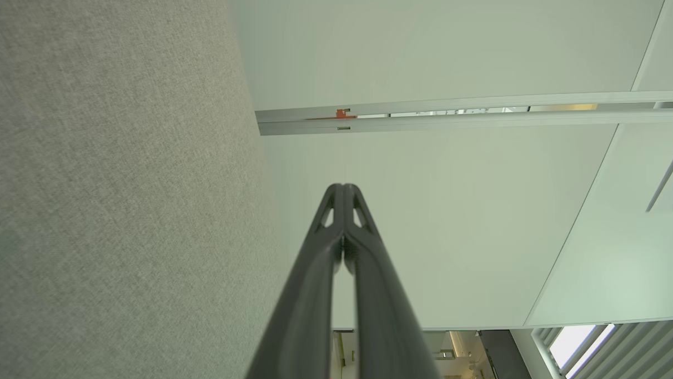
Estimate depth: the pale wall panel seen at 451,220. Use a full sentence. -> The pale wall panel seen at 451,220 is at a depth of 89.5 cm.
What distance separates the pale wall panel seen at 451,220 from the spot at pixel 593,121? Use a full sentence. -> Measured in 3D, the distance from the pale wall panel seen at 451,220 to the spot at pixel 593,121 is 47.4 cm.
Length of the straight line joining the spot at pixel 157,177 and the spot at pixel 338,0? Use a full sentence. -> The segment joining the spot at pixel 157,177 and the spot at pixel 338,0 has a length of 57.5 cm.
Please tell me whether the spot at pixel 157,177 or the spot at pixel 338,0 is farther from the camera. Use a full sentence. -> Seen from the camera, of the spot at pixel 157,177 and the spot at pixel 338,0 the further one is the spot at pixel 338,0.
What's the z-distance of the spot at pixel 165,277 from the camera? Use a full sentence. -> Looking through the camera, the spot at pixel 165,277 is about 20.2 cm away.
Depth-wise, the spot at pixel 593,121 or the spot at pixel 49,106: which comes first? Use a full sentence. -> Comparing the spot at pixel 593,121 with the spot at pixel 49,106, the nearer to the camera is the spot at pixel 49,106.
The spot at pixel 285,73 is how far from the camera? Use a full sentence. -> The range from the camera to the spot at pixel 285,73 is 66.3 cm.
